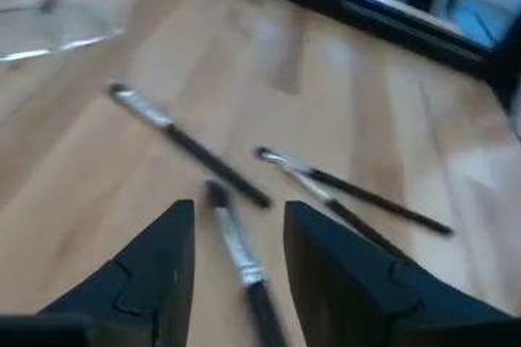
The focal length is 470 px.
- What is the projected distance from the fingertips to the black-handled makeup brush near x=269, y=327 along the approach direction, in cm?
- 7.9 cm
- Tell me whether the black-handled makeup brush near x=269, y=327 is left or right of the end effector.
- right
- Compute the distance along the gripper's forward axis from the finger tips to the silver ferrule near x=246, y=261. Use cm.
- 11.4 cm
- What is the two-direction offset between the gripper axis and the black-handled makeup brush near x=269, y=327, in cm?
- right: 2.2 cm, then down: 10.0 cm
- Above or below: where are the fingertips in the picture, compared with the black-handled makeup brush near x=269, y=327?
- above
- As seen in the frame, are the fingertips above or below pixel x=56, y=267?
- above
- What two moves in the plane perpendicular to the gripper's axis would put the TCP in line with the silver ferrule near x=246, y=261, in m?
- right: 0.014 m, then down: 0.087 m
